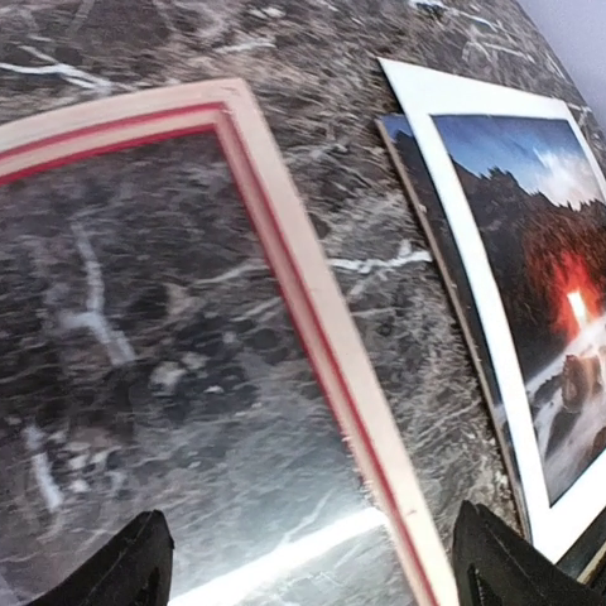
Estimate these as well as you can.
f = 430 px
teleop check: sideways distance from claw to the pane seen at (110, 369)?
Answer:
left 87 mm
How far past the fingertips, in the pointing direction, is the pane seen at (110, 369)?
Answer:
85 mm
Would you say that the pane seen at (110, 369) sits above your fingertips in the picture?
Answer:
yes
